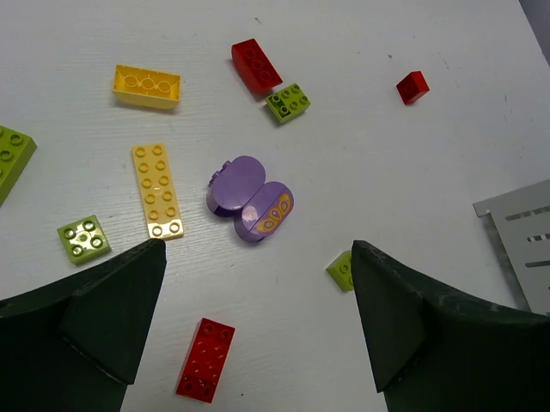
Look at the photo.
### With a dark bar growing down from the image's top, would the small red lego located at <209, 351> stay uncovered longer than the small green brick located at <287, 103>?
Yes

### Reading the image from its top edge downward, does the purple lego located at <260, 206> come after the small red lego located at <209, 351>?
No

